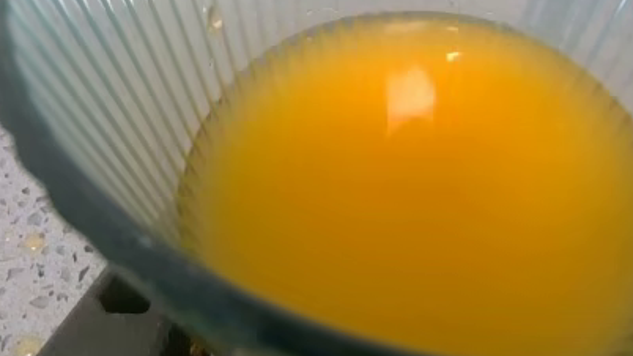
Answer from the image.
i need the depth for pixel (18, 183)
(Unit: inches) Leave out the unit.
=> 6.3
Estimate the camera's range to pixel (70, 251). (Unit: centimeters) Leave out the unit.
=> 14.7
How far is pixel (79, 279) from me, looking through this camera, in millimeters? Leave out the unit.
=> 142
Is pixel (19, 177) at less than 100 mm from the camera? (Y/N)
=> N
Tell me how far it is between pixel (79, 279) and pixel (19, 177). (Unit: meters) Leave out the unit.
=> 0.043
